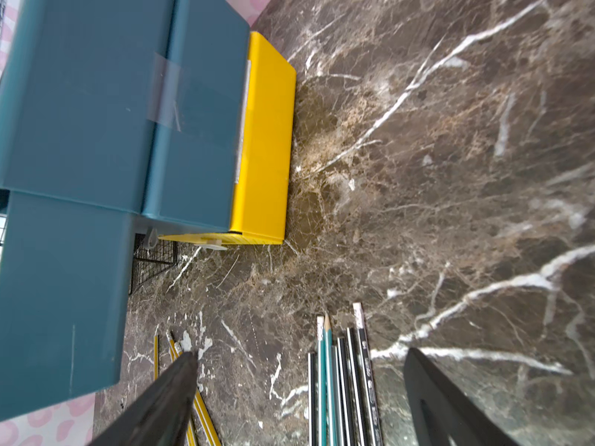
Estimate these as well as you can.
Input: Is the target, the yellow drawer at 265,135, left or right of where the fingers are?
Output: Left for the yellow drawer at 265,135.
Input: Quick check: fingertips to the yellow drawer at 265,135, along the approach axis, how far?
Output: Something like 0.215 meters.
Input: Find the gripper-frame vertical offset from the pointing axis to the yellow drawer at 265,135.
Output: You'd move 0.048 meters up.
